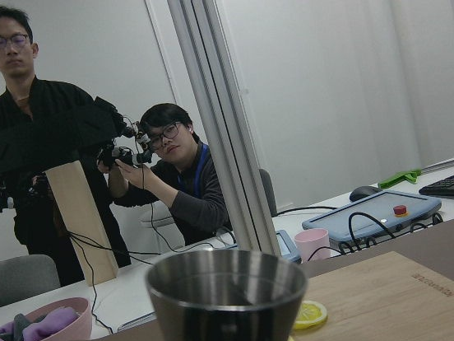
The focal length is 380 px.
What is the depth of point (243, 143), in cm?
58.3
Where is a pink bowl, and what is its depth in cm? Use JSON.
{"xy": [76, 331], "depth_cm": 75.3}
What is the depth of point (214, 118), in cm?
57.3
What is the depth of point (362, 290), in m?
0.507
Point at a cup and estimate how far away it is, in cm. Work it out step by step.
Pixel: (310, 239)
Edges: (296, 247), (328, 242)
Apparent size = √((328 − 296)² + (247 − 242)²) = 32 px
Real size ≈ 6.8 cm
Depth = focal length × real size ÷ apparent size = 380 × 6.8 ÷ 32 = 80.8 cm
